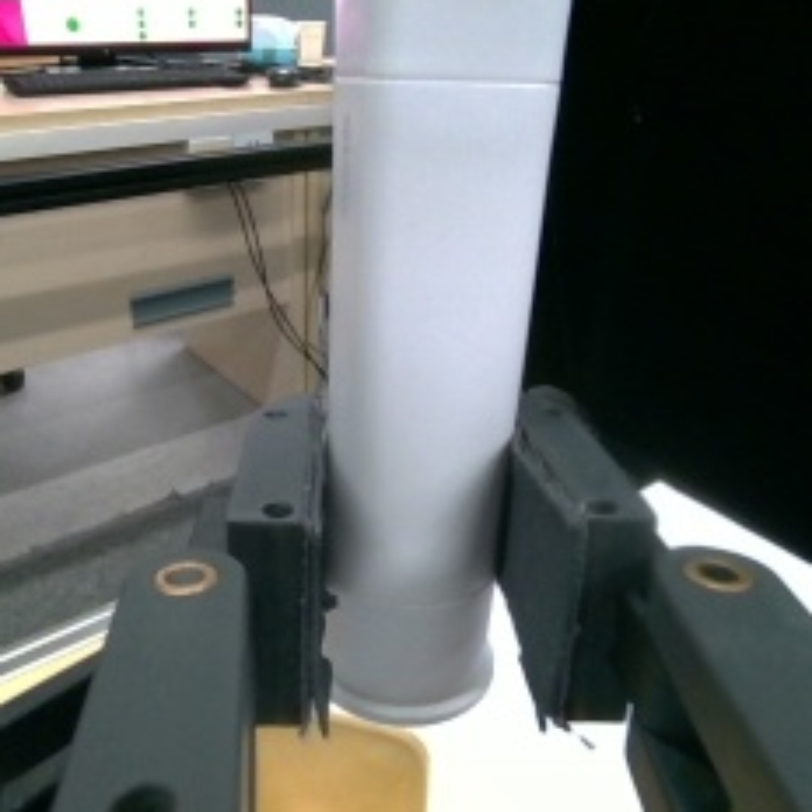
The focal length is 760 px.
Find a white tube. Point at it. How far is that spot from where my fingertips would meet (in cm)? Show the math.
Where the fingertips would meet: pixel (395, 463), depth ≈ 11.4 cm
White tube: pixel (449, 57), depth ≈ 7.3 cm
Ahead = object depth − fingertip depth = 7.3 − 11.4 = -4.1 cm
Right of the fingertips ≈ 0.2 cm
Down from the fingertips ≈ -4.2 cm
Total distance = √(ahead² + right² + down²) = √((-4.1)² + 0.2² + (-4.2)²) = 5.9 cm
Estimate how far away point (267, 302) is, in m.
1.547
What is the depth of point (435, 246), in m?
0.080
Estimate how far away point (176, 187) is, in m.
0.985
